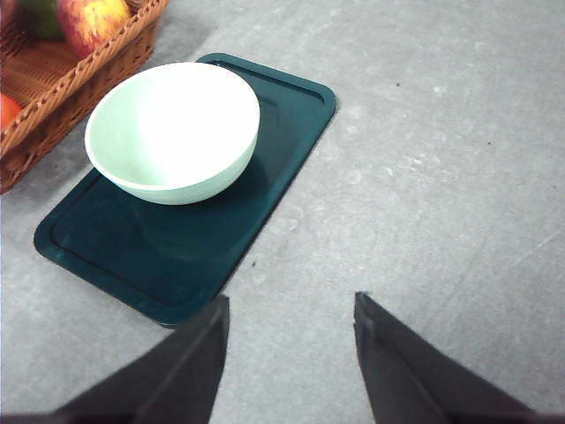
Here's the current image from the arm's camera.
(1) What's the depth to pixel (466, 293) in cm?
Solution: 29.2 cm.
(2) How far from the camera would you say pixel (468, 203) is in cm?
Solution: 33.2 cm.
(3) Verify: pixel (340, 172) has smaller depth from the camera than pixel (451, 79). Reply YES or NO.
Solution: YES.
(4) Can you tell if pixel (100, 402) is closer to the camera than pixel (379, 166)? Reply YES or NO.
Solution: YES.
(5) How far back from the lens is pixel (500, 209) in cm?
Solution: 32.8 cm.
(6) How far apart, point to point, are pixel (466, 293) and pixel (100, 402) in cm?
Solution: 27.6 cm.
